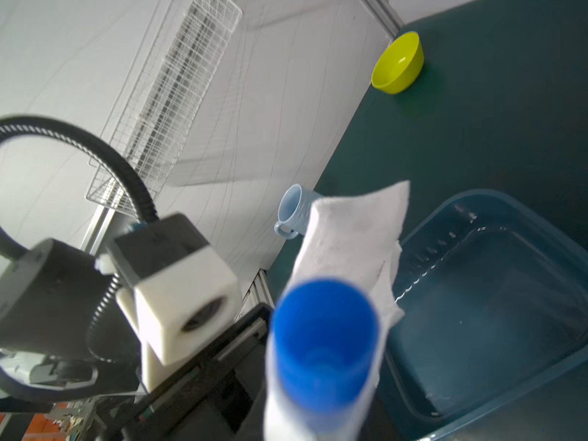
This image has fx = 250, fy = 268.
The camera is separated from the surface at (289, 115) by 61.2 cm.
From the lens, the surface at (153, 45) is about 47.8 cm away.
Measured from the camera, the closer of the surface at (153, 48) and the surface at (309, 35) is the surface at (153, 48).
